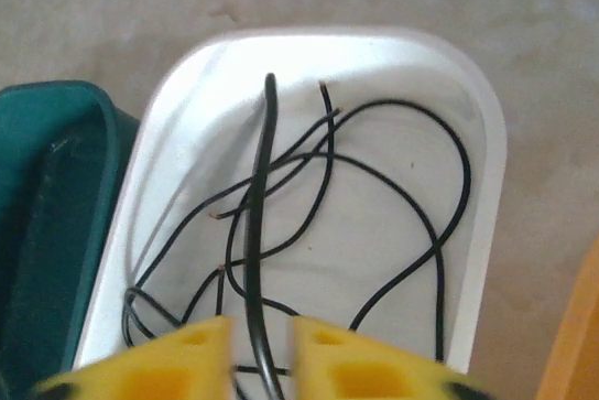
Distance from the claw tips to the white bin at (380, 219) is estimated at 13.3 cm.
